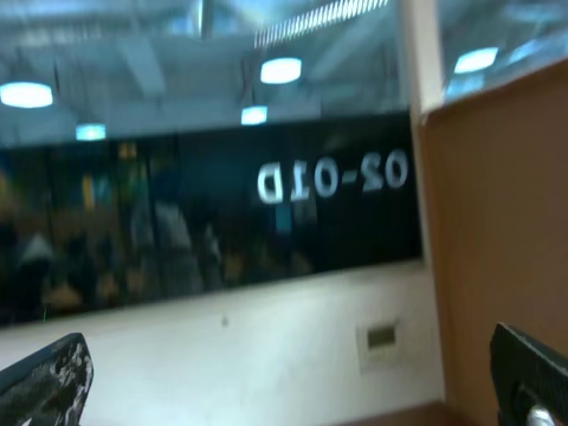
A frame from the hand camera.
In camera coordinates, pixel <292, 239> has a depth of 1.010 meters.
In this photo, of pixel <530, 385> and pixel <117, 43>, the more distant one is pixel <117, 43>.
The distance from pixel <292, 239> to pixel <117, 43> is 0.693 meters.
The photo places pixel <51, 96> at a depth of 0.962 meters.
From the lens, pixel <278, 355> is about 0.978 meters away.
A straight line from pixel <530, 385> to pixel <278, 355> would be 0.959 meters long.
